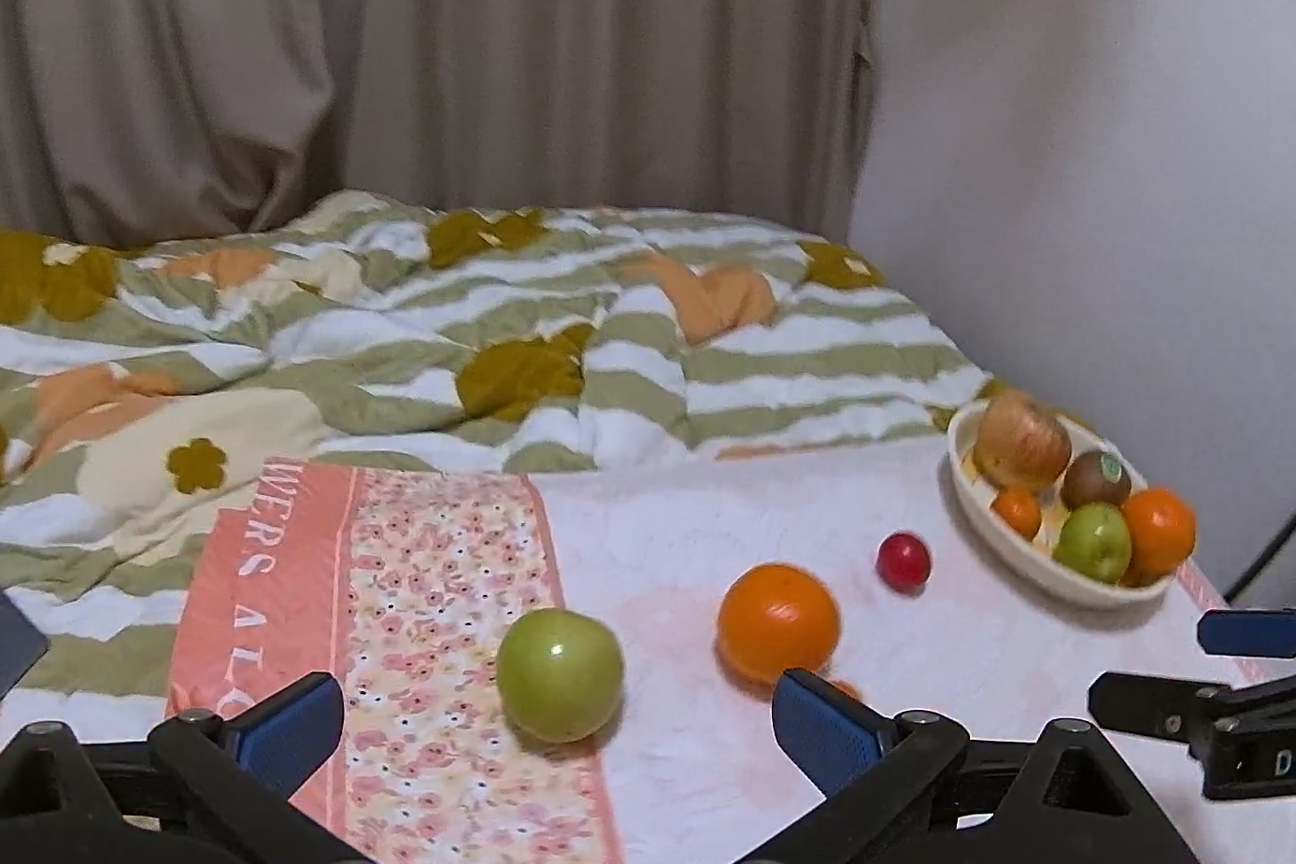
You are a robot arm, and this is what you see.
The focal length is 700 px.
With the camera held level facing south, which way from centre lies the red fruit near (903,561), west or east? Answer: west
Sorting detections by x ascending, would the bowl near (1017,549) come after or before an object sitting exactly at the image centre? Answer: after
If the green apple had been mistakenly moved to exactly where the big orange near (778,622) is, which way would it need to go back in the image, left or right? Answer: left
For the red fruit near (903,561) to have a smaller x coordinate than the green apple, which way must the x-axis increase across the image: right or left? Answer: left
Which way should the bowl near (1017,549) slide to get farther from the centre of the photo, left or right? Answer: right
